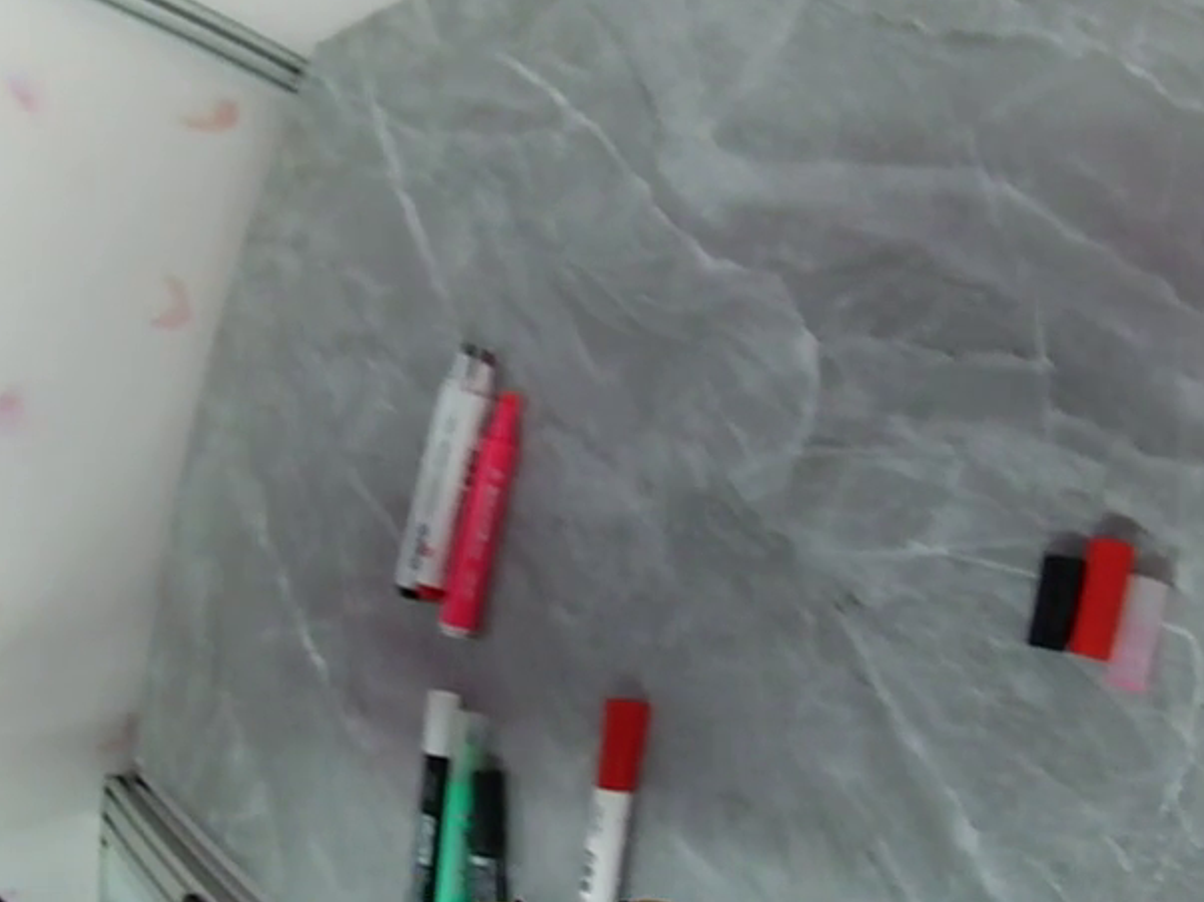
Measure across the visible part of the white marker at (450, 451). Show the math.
Real size ≈ 13.3 cm
Edge pixels: (413, 597), (476, 350)
Size in pixels = √((476 − 413)² + (597 − 350)²) = 255 px
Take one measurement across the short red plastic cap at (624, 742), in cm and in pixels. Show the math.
Real size ≈ 3.9 cm
Edge pixels: (619, 792), (629, 698)
Size in pixels = √((629 − 619)² + (792 − 698)²) = 95 px
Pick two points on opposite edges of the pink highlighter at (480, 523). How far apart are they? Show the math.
Real size ≈ 12.3 cm
Edge pixels: (455, 634), (511, 391)
Size in pixels = √((511 − 455)² + (634 − 391)²) = 249 px
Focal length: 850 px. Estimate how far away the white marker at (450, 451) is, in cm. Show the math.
Depth = focal length × real size ÷ size in pixels = 850 × 13.3 ÷ 255 = 44.3 cm
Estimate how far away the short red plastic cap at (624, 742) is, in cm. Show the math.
Depth = focal length × real size ÷ size in pixels = 850 × 3.9 ÷ 95 = 34.9 cm
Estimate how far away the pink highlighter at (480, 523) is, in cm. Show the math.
Depth = focal length × real size ÷ size in pixels = 850 × 12.3 ÷ 249 = 42.0 cm
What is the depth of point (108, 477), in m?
0.69
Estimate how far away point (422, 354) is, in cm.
48.6
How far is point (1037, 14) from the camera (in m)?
0.27
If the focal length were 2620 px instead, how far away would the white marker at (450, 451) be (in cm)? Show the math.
Depth = focal length × real size ÷ size in pixels = 2620 × 13.3 ÷ 255 = 136.7 cm
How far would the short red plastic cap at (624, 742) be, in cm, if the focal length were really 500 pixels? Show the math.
Depth = focal length × real size ÷ size in pixels = 500 × 3.9 ÷ 95 = 20.5 cm
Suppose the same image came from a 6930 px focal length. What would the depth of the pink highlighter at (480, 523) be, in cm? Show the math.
Depth = focal length × real size ÷ size in pixels = 6930 × 12.3 ÷ 249 = 342.3 cm
